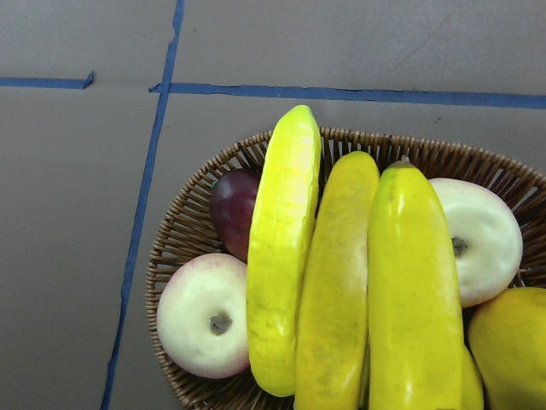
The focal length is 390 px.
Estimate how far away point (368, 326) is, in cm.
19.7
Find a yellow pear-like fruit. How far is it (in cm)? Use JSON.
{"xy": [507, 329], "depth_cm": 20.9}
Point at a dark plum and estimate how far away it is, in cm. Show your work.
Position in the image: (234, 191)
Endpoints: (225, 247), (238, 168)
Apparent span = √((238 − 225)² + (247 − 168)²) = 80 px
Real span ≈ 5.7 cm
Depth = focal length × real span / apparent span = 390 × 5.7 / 80 = 27.8 cm
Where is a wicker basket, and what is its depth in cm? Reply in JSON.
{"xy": [186, 235], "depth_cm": 31.5}
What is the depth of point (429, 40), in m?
0.310
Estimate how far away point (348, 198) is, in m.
0.233
